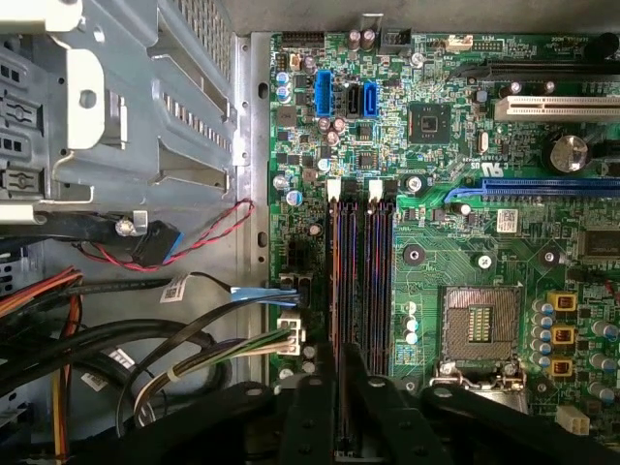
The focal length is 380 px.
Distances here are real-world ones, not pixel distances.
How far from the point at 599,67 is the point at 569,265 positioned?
106 mm

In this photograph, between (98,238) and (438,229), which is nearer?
(98,238)

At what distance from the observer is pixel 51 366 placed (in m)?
0.160

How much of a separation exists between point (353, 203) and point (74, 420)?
213 millimetres

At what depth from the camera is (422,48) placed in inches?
8.01

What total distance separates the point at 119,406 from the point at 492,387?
19.5cm

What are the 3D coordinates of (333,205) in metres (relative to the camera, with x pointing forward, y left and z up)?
(0.196, -0.012, 0.016)

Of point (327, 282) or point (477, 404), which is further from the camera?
point (327, 282)

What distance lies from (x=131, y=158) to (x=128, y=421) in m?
0.161

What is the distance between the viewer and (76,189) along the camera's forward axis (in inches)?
3.23

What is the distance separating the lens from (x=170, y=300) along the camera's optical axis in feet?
0.669

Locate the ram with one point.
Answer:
(341, 422)

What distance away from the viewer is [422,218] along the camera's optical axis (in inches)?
8.30

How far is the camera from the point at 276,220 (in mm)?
212

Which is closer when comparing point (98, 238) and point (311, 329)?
point (98, 238)

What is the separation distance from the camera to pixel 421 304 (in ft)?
0.703

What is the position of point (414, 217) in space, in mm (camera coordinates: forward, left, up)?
(209, -57, 10)

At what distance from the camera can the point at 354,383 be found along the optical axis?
0.119m
